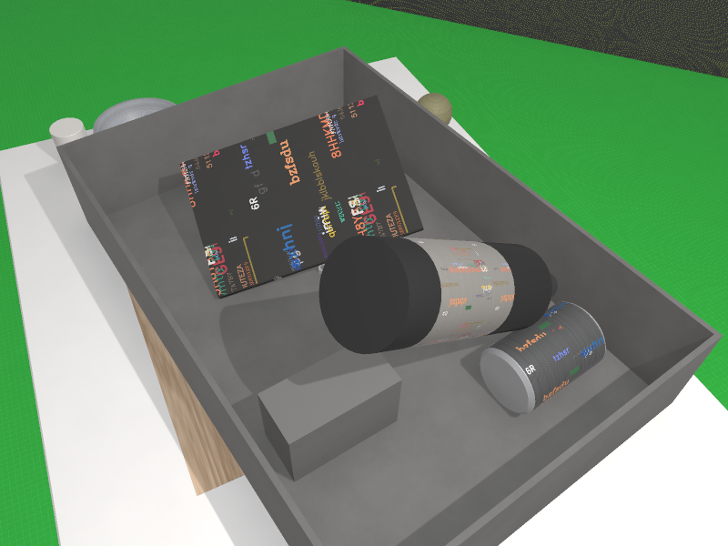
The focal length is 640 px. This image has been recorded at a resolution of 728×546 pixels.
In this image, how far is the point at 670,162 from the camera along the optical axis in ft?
7.81

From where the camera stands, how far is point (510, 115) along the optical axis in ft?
8.38

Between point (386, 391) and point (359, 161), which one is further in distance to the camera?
point (359, 161)

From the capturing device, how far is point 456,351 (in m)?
0.70

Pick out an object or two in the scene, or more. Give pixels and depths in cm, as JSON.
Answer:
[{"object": "book", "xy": [298, 196], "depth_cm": 74.3}, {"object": "can", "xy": [542, 358], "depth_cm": 61.4}, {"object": "bottle", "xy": [429, 291], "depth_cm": 46.7}, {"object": "block", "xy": [329, 409], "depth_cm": 56.7}]

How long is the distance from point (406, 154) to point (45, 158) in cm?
50.7

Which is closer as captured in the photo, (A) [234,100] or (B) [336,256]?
(B) [336,256]

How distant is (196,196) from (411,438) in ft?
1.22

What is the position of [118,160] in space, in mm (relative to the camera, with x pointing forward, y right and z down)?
(789, -301, -138)

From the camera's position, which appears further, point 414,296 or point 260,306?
point 260,306

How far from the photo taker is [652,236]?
6.968ft

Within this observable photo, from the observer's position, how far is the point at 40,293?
747 millimetres

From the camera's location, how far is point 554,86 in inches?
105.99

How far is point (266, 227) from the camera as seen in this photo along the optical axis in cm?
74.0

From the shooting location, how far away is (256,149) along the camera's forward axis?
0.76m

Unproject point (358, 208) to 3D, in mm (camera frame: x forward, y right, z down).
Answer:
(734, -6, -73)

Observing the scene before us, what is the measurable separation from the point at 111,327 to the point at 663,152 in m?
2.27

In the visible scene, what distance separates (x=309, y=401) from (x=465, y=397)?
18.0cm
